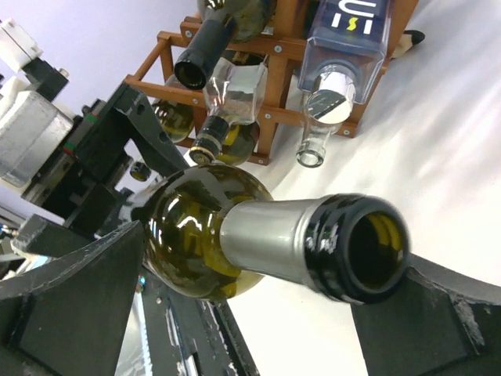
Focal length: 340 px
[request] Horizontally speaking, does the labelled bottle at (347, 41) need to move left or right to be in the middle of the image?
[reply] left
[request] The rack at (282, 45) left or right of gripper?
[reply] right
